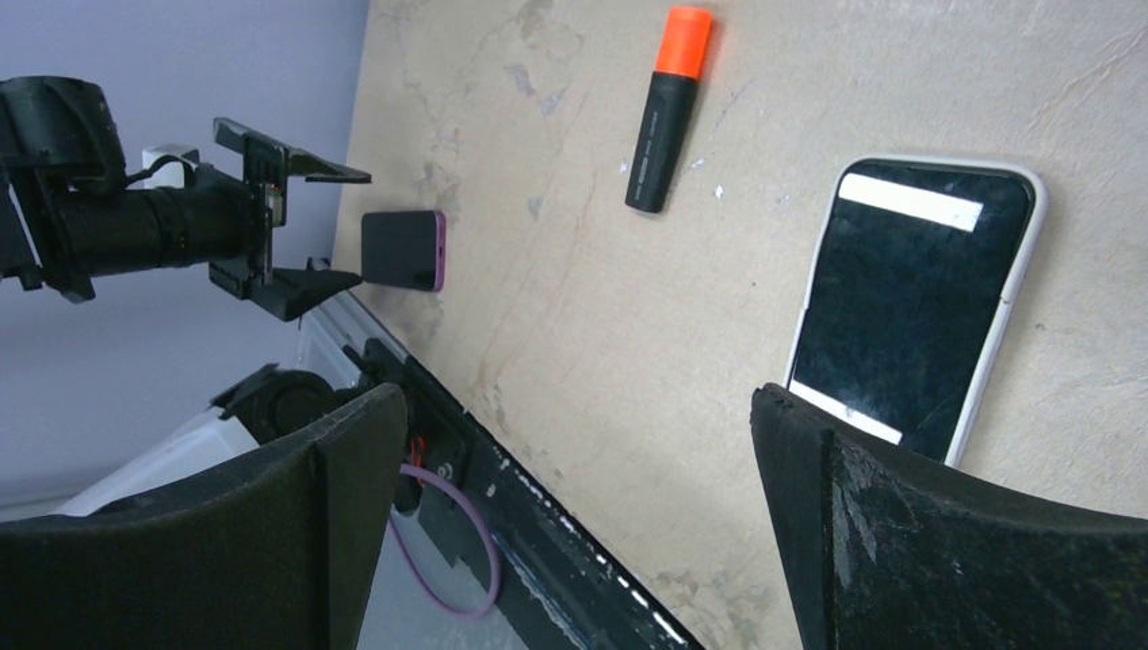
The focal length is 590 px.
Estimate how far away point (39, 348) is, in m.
0.57
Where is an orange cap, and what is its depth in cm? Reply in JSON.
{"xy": [682, 60], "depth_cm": 30.3}
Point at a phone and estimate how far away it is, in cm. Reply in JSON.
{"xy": [934, 220], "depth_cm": 22.3}
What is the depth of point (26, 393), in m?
0.58
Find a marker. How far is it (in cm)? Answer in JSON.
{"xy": [672, 95], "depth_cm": 30.8}
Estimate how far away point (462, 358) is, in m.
0.49
